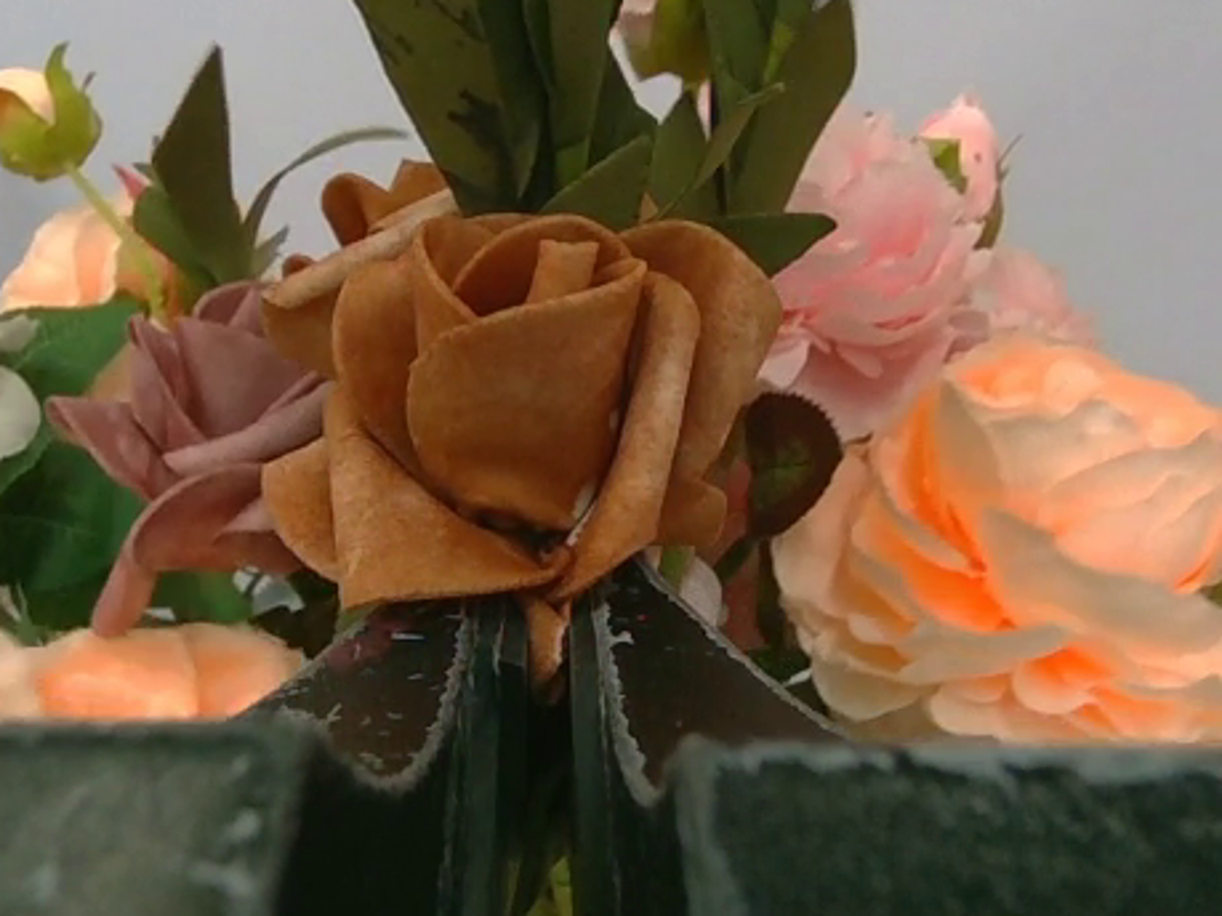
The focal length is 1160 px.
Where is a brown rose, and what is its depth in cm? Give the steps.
Position in the image: (533, 350)
Edges: (505, 593), (527, 215)
Span in pixels = √((527 − 505)² + (593 − 215)²) = 379 px
True span ≈ 3.4 cm
Distance from the camera = focal length × true span / span in pixels = 1160 × 3.4 / 379 = 10.4 cm
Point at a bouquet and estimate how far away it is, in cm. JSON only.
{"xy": [674, 336], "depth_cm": 10.3}
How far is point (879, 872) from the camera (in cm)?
3.1
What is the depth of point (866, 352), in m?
0.18
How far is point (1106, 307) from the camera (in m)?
0.45
